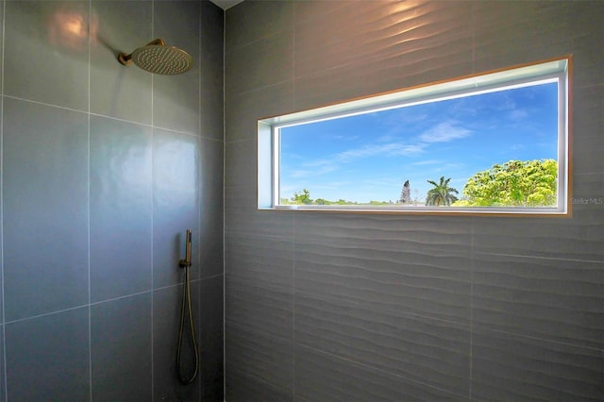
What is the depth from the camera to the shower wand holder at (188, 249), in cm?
180.3
